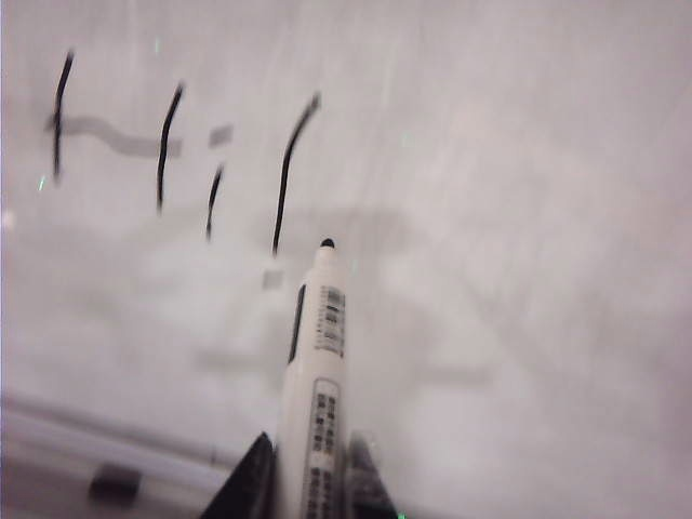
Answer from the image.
<question>Looking at this photo, would you say pixel <143, 306> is nearer to the camera than pixel <582, 222>? Answer yes or no.</question>
<answer>No.</answer>
<question>Please determine how far apart pixel <83, 94> and pixel <422, 49> are. Tell me briefly.</question>
<answer>Pixel <83, 94> and pixel <422, 49> are 6.5 inches apart.</answer>
<question>Distance of pixel <422, 49> from the lens? Tell me briefly.</question>
<answer>Pixel <422, 49> lies at roughly 8.3 inches from the camera.</answer>
<question>In terms of distance from the camera, does pixel <571, 303> exceed pixel <256, 388>? Answer yes or no.</question>
<answer>No.</answer>
<question>Depth of pixel <643, 134> from the viewer? Tell me briefly.</question>
<answer>Looking through the camera, pixel <643, 134> is about 8.5 inches away.</answer>
<question>Need depth of pixel <83, 94> from the camera. Tell me briefly.</question>
<answer>The camera is separated from pixel <83, 94> by 9.5 inches.</answer>
